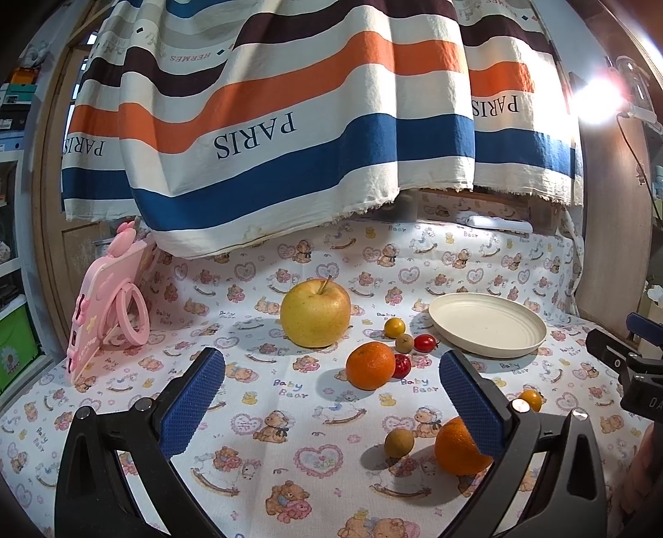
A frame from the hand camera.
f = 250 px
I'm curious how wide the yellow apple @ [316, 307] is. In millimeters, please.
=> 83 millimeters
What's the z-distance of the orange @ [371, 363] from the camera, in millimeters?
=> 222 millimeters
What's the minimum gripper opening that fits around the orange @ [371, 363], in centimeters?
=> 4.9 centimeters
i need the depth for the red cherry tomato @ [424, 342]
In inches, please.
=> 11.4 inches
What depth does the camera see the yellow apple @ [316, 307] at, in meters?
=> 0.287 meters
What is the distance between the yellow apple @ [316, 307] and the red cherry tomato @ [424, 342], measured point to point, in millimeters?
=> 140 millimeters
